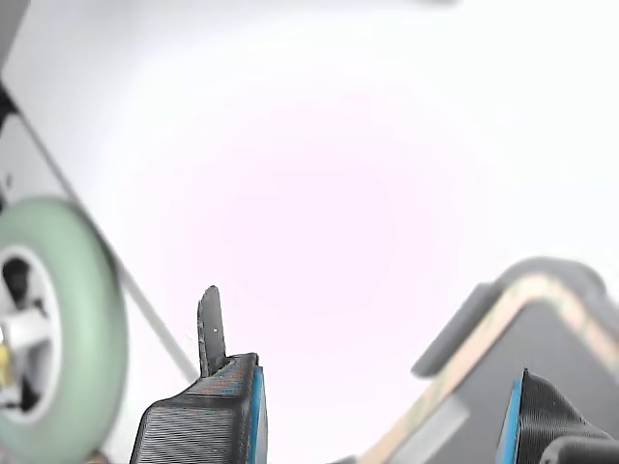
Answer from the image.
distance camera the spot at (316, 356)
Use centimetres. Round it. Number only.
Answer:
43
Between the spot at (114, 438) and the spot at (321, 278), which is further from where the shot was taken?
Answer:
spot at (114, 438)
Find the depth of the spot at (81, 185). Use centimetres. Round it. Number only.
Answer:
58
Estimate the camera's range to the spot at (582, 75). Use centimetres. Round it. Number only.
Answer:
33
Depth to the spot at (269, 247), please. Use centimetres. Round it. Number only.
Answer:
45
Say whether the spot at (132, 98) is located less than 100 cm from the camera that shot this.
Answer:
Yes
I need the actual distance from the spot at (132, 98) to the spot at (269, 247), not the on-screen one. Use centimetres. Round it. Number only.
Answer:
20
